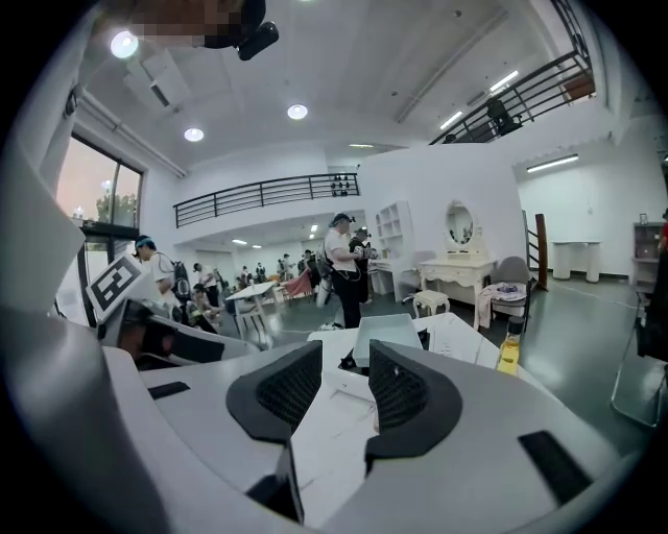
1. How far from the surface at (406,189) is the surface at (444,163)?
~3.0 feet.
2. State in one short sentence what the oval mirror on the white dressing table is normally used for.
It is used for seeing your reflection while getting ready.
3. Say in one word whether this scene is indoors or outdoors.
Indoors
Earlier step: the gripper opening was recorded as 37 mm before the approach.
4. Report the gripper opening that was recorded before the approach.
37 mm
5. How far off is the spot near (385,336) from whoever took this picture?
~1.4 feet.
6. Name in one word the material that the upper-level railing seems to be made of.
Metal
